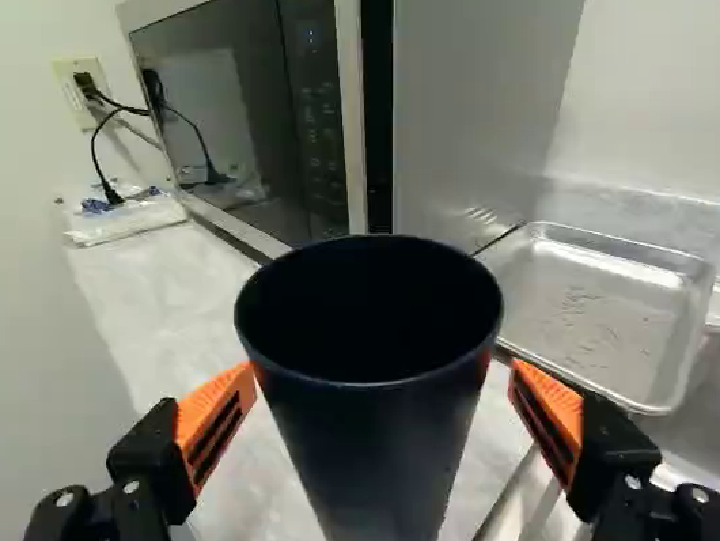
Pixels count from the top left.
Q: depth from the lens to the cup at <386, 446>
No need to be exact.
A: Estimated at 9 centimetres.
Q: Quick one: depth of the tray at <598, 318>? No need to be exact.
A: Somewhere near 34 centimetres.
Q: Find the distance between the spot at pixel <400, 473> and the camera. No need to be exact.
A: That's 10 centimetres.
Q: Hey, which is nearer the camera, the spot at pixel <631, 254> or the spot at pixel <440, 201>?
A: The closer one is the spot at pixel <440, 201>.
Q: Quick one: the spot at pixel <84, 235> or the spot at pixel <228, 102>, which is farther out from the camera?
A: Farther: the spot at pixel <84, 235>
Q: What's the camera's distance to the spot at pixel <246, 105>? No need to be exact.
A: Roughly 34 centimetres from the viewpoint.
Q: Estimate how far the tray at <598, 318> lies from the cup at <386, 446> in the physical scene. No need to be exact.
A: My estimate is 36 centimetres.
